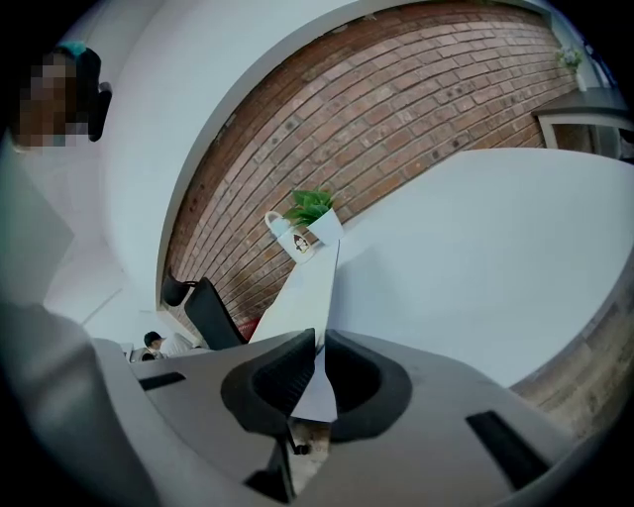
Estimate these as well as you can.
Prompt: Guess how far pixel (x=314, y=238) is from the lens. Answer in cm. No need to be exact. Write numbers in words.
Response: Seventy centimetres

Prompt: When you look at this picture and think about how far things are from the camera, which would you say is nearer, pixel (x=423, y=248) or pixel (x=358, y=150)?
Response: Pixel (x=423, y=248)

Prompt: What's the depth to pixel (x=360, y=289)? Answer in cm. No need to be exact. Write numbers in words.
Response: Twenty-six centimetres

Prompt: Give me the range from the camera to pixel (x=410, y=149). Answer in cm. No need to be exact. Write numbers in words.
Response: Forty-five centimetres

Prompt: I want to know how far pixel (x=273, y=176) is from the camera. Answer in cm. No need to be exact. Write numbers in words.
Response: Sixty centimetres

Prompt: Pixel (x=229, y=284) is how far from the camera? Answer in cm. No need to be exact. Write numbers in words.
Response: One hundred centimetres

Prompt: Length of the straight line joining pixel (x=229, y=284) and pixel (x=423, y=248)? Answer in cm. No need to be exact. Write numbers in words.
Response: One hundred seventeen centimetres

